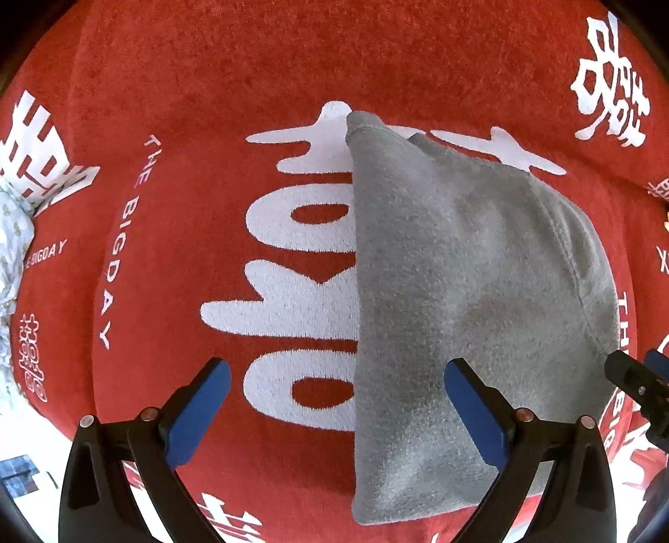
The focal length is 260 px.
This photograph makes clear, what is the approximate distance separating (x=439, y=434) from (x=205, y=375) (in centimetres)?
12.4

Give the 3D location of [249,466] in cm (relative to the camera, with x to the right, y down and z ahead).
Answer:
(-7.0, 15.1, 16.7)

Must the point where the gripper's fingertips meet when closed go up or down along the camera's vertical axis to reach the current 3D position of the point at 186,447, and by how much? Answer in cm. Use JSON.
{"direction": "down", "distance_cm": 2.1}

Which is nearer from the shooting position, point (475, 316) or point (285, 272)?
point (475, 316)

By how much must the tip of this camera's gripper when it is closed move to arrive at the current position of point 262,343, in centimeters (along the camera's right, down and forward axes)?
(-5.4, 1.0, 5.8)

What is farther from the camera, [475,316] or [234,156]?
[234,156]

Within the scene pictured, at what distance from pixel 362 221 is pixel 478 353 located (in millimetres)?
110

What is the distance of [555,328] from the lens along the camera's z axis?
135 millimetres

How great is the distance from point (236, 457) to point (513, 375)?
21.8 cm

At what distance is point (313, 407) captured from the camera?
174mm

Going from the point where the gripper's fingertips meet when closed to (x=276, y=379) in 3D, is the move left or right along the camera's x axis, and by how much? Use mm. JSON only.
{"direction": "left", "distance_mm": 43}

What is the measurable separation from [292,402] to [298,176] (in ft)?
0.638

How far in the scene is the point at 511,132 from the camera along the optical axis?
0.219 metres

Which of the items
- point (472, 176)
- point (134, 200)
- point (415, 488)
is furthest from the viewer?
point (134, 200)

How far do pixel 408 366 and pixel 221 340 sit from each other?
5.69 inches

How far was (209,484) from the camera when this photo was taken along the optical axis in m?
0.167

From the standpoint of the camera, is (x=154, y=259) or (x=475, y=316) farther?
(x=154, y=259)

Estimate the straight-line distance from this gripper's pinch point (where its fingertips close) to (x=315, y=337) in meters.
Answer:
0.057

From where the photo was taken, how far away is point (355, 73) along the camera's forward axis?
7.27 inches

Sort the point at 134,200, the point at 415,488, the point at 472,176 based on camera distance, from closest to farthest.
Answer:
the point at 415,488 < the point at 472,176 < the point at 134,200

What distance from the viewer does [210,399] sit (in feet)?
0.293

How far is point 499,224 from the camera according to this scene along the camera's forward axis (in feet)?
0.549

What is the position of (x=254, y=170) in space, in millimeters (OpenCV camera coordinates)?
(-80, -116, 234)

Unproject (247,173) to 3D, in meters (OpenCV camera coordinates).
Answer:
(-0.088, -0.113, 0.234)

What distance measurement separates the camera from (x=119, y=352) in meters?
0.213

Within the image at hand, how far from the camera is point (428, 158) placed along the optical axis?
18.9 centimetres

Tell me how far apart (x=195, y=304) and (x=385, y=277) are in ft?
0.532
